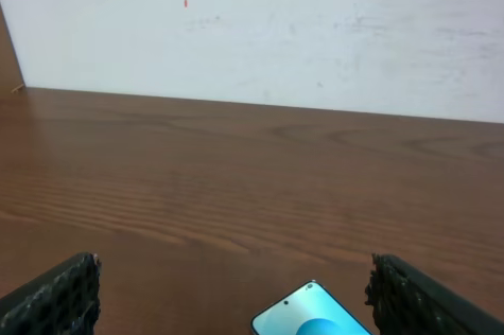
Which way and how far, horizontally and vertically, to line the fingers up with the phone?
5.5 cm right, 15.0 cm down

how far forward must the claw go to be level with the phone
~10.4 cm

